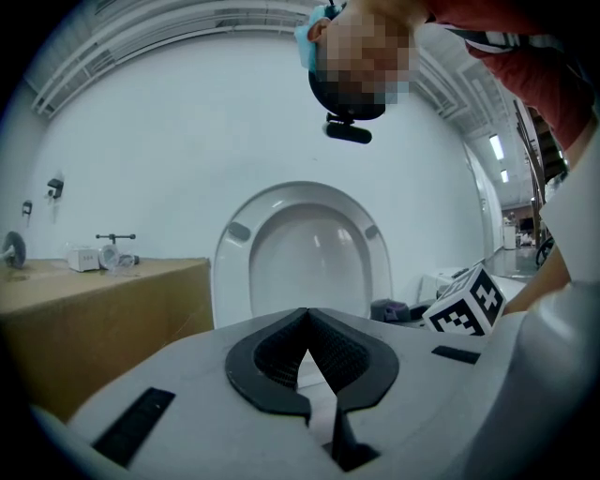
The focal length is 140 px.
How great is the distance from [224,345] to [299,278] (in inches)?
7.98

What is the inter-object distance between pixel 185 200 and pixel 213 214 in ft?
0.395

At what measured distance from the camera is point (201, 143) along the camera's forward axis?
0.413 meters

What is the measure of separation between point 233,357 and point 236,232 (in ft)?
0.677

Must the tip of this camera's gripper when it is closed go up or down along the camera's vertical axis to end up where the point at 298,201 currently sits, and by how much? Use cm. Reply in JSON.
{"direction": "up", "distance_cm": 12.9}

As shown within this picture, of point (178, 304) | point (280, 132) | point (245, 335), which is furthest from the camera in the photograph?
point (280, 132)

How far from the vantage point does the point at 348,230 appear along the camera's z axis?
29.1 centimetres

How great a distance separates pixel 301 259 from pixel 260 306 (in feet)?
0.366

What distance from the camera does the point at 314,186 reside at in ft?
0.929

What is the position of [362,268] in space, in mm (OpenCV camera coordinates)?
(128, 61, 285)

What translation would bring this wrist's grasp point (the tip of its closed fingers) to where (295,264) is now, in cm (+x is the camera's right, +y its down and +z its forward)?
(-2.0, -0.8, 14.8)

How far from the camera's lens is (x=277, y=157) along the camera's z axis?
48.5 centimetres

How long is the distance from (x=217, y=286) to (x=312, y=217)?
211 millimetres

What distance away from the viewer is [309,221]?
27.6 cm

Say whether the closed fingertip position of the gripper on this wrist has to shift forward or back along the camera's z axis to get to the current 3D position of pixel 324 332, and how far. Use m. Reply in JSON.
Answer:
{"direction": "back", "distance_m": 0.026}

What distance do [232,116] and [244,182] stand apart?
0.342 meters

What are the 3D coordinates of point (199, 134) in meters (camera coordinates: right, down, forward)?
(-0.413, -0.425, 0.412)

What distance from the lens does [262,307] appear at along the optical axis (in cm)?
22.5

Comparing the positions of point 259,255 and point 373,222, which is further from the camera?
point 373,222

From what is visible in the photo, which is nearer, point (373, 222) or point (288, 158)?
point (373, 222)

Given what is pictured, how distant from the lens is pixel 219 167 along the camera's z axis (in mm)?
428

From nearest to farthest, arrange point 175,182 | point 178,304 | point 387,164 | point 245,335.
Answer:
point 245,335 < point 178,304 < point 175,182 < point 387,164

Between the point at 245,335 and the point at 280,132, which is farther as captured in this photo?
the point at 280,132

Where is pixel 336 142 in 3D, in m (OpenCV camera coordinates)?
(0.154, -0.450, 0.562)

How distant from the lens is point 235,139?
45.0cm

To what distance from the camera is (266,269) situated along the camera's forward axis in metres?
0.241

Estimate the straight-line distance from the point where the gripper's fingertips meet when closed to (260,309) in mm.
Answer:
154
